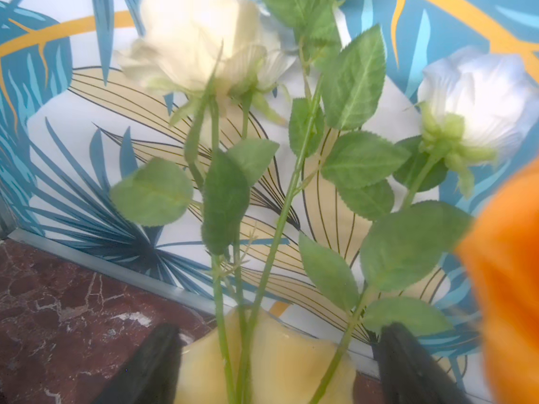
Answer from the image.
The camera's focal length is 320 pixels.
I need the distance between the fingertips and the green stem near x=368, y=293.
11.8cm
